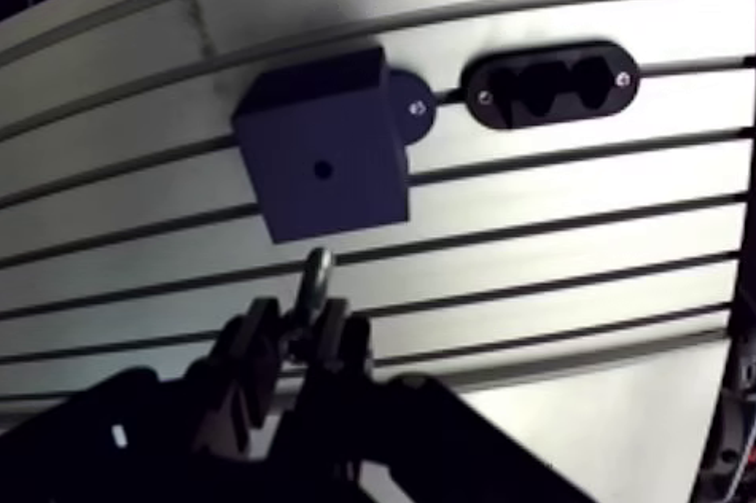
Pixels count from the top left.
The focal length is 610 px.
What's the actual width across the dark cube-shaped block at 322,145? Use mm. I'd put it at 76 mm.
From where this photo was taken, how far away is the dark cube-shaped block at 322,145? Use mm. Looks like 288 mm.
